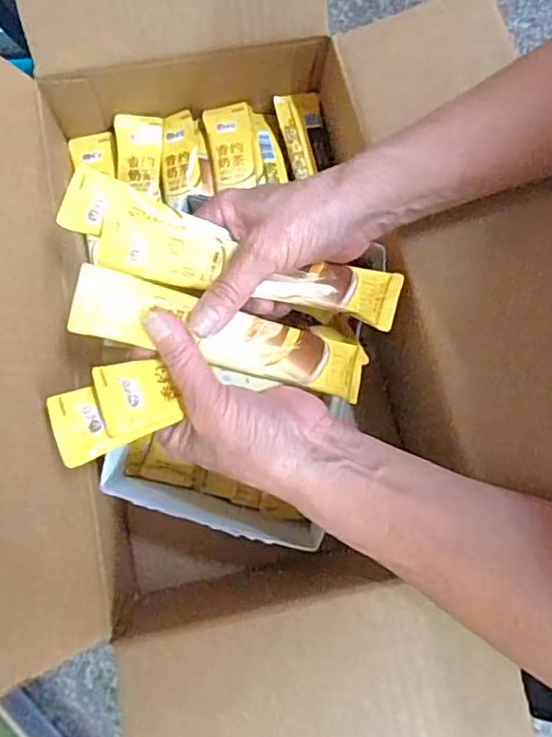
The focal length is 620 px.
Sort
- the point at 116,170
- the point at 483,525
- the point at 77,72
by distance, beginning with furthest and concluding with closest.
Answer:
the point at 116,170, the point at 77,72, the point at 483,525

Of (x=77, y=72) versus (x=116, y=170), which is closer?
(x=77, y=72)

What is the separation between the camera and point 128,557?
443 millimetres

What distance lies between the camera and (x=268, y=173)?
46.6 centimetres

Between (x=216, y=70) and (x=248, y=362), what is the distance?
8.97 inches

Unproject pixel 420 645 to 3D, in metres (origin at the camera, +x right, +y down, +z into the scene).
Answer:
(0.073, 0.135, 0.351)

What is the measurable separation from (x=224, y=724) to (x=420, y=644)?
0.348 ft

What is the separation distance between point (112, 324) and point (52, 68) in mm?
203

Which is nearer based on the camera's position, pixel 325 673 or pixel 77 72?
pixel 325 673

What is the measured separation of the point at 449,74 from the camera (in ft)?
1.254

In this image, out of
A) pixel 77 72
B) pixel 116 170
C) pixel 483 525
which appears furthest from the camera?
pixel 116 170

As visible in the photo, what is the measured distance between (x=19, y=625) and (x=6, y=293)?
0.153 meters

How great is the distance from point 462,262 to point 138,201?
0.196 metres

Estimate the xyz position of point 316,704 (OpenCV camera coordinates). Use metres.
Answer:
(0.019, 0.161, 0.346)

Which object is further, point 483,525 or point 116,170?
point 116,170

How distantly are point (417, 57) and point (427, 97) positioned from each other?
0.030 meters

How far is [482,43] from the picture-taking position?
37.5 centimetres

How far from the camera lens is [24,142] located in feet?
1.178

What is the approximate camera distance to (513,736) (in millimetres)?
343

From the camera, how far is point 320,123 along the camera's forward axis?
1.532ft

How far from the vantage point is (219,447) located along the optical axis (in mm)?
324

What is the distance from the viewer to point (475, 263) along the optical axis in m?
0.374

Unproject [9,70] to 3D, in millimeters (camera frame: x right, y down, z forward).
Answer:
(-172, -194, 366)
